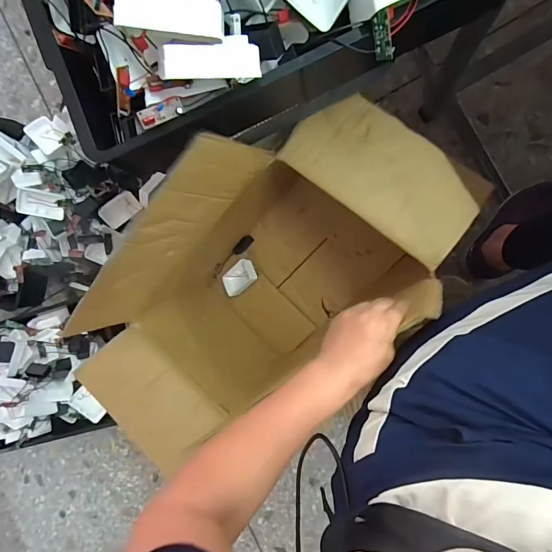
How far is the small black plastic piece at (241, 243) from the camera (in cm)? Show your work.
Endpoints: (250, 235), (235, 255)
Physical span ≈ 5.9 cm
Apparent span = √((250 - 235)² + (255 - 235)²) = 25 px
Focal length ≈ 370 px
Distance = focal length × physical span / apparent span = 370 × 5.9 / 25 = 87.3 cm
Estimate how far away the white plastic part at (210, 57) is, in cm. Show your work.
Endpoints: (159, 59), (260, 57)
Physical span ≈ 9.1 cm
Apparent span = √((260 - 159)² + (59 - 57)²) = 101 px
Distance = focal length × physical span / apparent span = 370 × 9.1 / 101 = 33.3 cm
